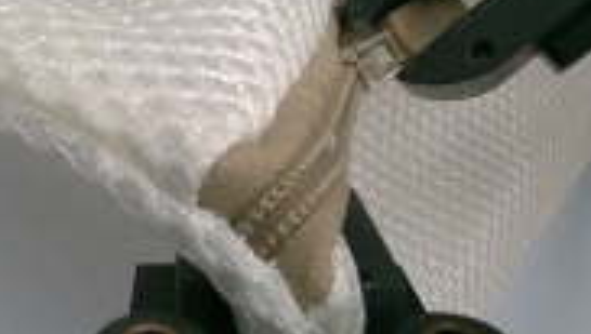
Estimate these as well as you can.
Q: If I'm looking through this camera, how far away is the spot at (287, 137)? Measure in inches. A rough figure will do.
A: 3
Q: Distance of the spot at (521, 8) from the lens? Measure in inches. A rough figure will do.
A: 4
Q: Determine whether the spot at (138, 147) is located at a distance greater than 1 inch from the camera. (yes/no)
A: yes
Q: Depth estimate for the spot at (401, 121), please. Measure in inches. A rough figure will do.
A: 7
